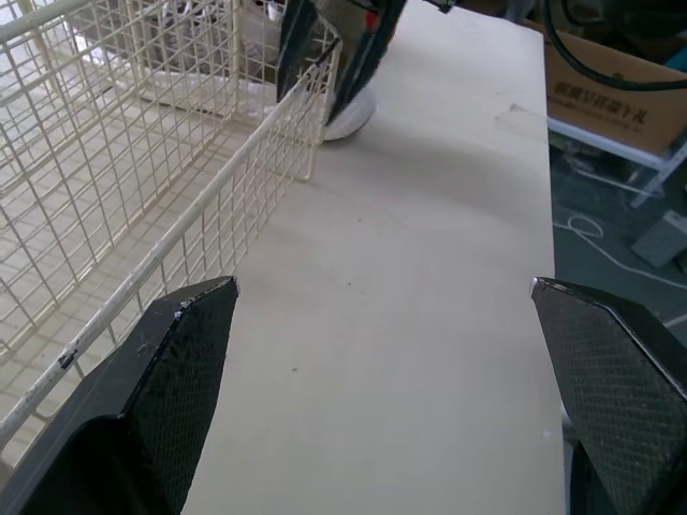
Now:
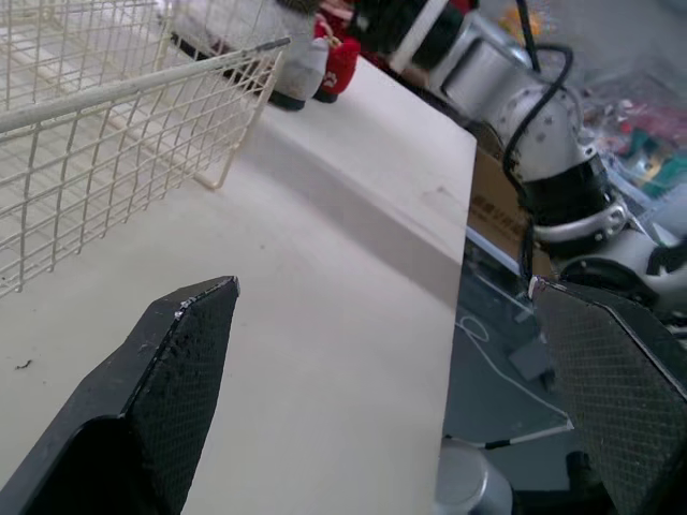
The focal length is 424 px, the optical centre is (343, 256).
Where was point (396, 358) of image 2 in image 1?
[501, 288]
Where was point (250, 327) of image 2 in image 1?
[371, 292]
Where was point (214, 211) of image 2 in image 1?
[314, 201]
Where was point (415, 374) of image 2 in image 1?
[522, 298]
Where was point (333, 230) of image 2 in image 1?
[417, 185]
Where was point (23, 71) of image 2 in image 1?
[141, 133]
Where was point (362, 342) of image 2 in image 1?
[467, 281]
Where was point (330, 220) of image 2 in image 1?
[412, 177]
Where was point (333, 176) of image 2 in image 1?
[404, 132]
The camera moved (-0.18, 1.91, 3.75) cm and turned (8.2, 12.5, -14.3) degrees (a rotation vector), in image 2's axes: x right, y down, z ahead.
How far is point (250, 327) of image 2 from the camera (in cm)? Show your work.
Same point in image 1: (371, 292)
Lens distortion: small
Corrected for the turn = (371, 292) rotated by (-8.2, -12.5, 14.3) degrees = (260, 349)
Shift in y = 349 - 327 = 22 px
Pixels from centre = 349 - 256 = 93 px
Depth = (focal length · move down - pixels from centre · move ahead) / shift = (424 · 1.91 - 93 · 3.75) / 22 = (809.84 - 348.75) / 22 = 461.09 / 22 = 21.0 cm
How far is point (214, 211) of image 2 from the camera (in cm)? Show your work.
Same point in image 1: (314, 201)
Lens distortion: small
Corrected for the turn = (314, 201) rotated by (-8.2, -12.5, 14.3) degrees = (227, 243)
Shift in y = 243 - 211 = 32 px
Pixels from centre = 243 - 256 = -13 px
Depth = (focal length · move down - pixels from centre · move ahead) / shift = (424 · 1.91 - (-13) · 3.75) / 32 = (809.84 - (-48.75)) / 32 = 858.59 / 32 = 26.8 cm
